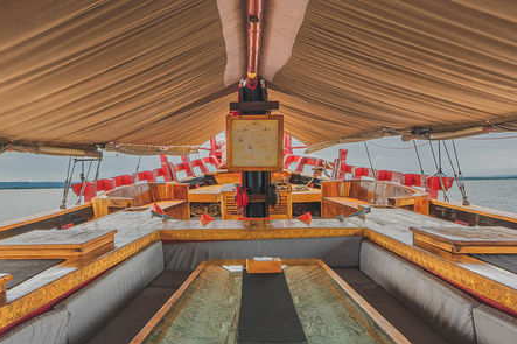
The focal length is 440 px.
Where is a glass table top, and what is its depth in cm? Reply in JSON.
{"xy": [218, 324], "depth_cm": 182.1}
